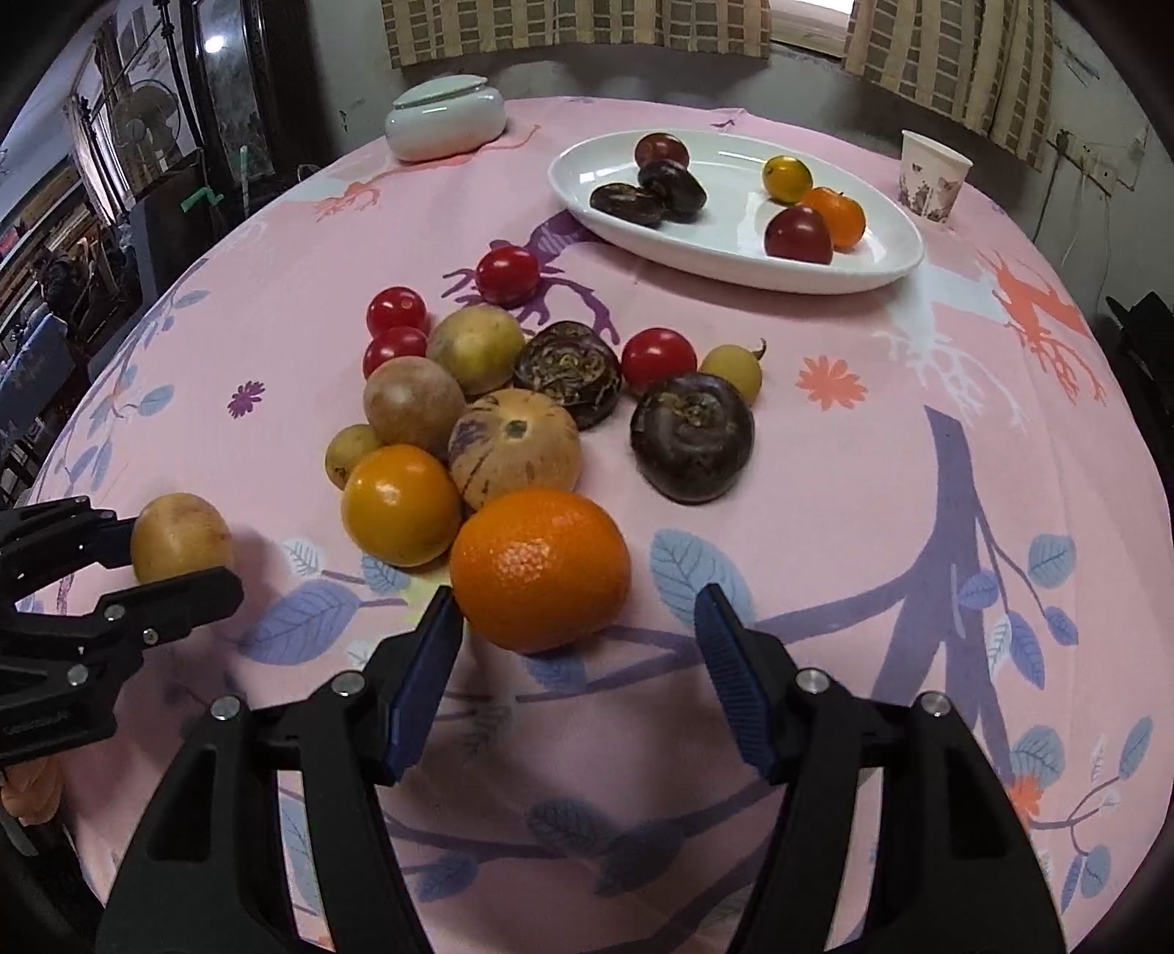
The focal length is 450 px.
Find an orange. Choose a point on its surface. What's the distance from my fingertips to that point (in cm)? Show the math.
Where the fingertips would meet: pixel (585, 604), depth ~ 12.9 cm
Orange: pixel (540, 568), depth ~ 10.0 cm
Forward = object depth - fingertip depth = 10.0 - 12.9 = -2.9 cm
Right of the fingertips ~ -1.0 cm
Down from the fingertips ~ -1.7 cm
Straight-line distance = sqrt(forward**2 + right**2 + down**2) = sqrt((-2.9)**2 + (-1.0)**2 + (-1.7)**2) = 3.5 cm
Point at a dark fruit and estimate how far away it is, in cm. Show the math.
Position in the image: (690, 425)
Edge pixels: (674, 378), (715, 498)
Apparent size = sqrt((715 - 674)**2 + (498 - 378)**2) = 127 px
Physical size ~ 4.2 cm
Depth = focal length * physical size / apparent size = 450 * 4.2 / 127 = 14.9 cm
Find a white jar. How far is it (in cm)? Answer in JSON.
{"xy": [442, 117], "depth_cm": 33.6}
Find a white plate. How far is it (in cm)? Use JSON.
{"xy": [899, 249], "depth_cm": 21.0}
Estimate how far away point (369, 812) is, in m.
0.046
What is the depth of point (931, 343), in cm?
18.9
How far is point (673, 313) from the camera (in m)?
0.201
